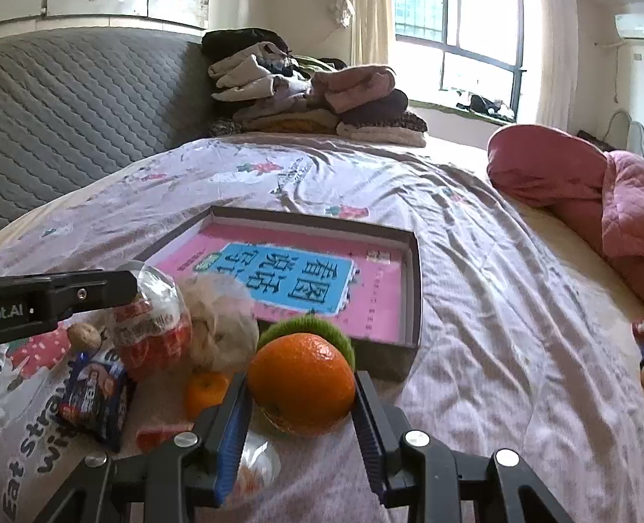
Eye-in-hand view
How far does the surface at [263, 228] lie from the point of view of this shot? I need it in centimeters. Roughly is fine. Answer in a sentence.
Seen from the camera, the surface at [263, 228] lies at a depth of 44 centimeters.
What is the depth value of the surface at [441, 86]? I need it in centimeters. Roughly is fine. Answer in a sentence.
The z-distance from the camera to the surface at [441, 86] is 284 centimeters.
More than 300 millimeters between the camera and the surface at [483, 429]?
No
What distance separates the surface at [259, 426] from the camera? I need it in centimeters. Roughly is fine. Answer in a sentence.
The range from the camera to the surface at [259, 426] is 18 centimeters.
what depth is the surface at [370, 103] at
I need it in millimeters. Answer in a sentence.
From where the picture was taken, the surface at [370, 103] is about 1152 millimeters away.
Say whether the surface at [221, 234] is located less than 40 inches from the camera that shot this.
Yes
